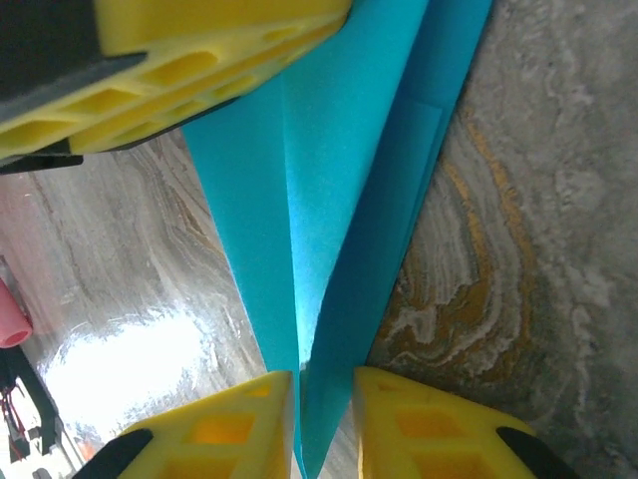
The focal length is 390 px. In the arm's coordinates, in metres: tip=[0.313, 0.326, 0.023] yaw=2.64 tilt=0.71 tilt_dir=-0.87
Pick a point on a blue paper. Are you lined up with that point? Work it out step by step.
Blue paper: pixel (315, 165)
Going straight down, the gripper lands at: (324, 387)
Error right in the image ≈ 0.001 m
Error up in the image ≈ 0.053 m
Image right, in the arm's axes = (cos(yaw), sin(yaw)) = (cos(2.64), sin(2.64)) = (-0.877, 0.481)
Image up, in the arm's axes = (-sin(yaw), cos(yaw)) = (-0.481, -0.877)
Move = error right × image right + error up × image up = 0.001 × (-0.877, 0.481) + 0.053 × (-0.481, -0.877) = (-0.026, -0.046) m
Goal = tip + move = (0.313, 0.326) + (-0.026, -0.046) = (0.287, 0.280) m
Distance to move = √((-0.026)² + (-0.046)²) = 0.053 m
Lined up (within 0.02 m)? 0.053 ≥ 0.02, so no
